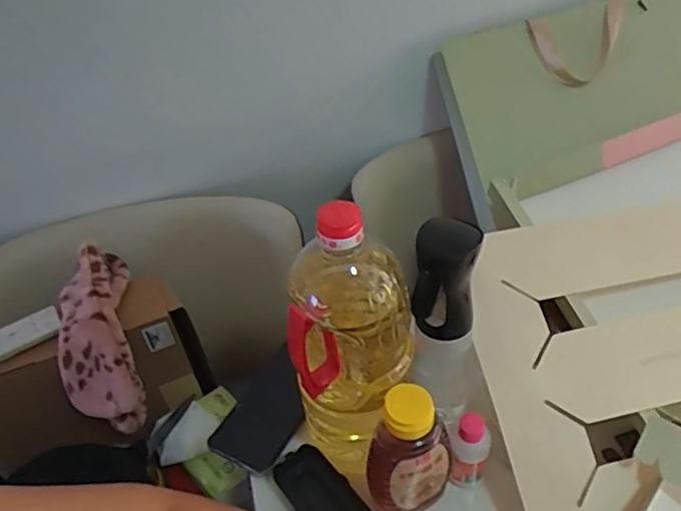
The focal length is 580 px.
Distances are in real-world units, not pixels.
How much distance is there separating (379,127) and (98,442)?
554 millimetres

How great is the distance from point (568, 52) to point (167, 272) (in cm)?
62.5

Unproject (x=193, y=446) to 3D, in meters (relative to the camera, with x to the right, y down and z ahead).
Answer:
(-0.183, 0.238, 0.723)

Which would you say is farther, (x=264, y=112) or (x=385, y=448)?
(x=264, y=112)

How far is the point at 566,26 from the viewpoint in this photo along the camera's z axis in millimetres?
792

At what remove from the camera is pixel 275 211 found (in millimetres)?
822

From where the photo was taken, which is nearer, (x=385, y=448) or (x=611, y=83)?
(x=385, y=448)

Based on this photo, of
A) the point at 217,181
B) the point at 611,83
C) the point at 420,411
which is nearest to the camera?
the point at 420,411

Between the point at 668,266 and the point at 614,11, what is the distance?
15.47 inches

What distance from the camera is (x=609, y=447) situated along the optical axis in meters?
0.568

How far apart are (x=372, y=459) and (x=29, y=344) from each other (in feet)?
1.402

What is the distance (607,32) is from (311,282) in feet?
1.860

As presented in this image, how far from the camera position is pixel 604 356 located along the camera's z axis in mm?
535

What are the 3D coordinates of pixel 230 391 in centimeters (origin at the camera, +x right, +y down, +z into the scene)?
(-15.4, 19.0, 81.3)

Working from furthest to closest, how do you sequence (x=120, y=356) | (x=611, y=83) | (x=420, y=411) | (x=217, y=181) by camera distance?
(x=217, y=181)
(x=611, y=83)
(x=120, y=356)
(x=420, y=411)

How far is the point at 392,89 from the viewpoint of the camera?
30.83 inches

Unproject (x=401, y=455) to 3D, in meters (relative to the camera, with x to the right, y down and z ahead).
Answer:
(0.050, 0.163, 0.474)

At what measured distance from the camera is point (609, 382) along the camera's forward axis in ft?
1.717

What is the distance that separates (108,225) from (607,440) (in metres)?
0.659

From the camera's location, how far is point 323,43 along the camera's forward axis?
0.621 m

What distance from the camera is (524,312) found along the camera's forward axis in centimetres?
55.6

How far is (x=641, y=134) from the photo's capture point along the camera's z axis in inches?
26.89

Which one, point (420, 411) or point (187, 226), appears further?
point (187, 226)
